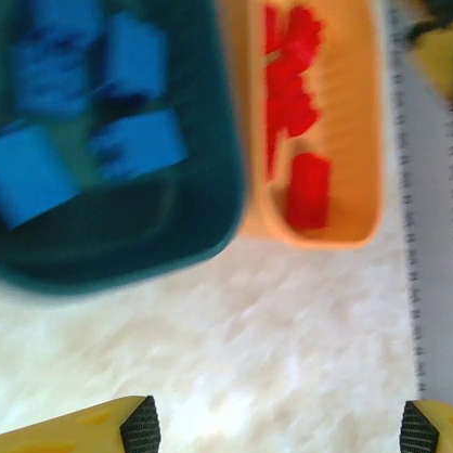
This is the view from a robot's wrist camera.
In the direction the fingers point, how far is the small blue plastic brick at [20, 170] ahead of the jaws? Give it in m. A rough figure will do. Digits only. 0.13
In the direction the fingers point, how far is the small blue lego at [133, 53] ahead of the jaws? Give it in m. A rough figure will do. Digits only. 0.21
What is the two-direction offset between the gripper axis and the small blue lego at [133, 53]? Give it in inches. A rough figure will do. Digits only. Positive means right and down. [-3, -3]
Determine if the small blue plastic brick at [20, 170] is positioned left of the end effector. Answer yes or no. Yes.
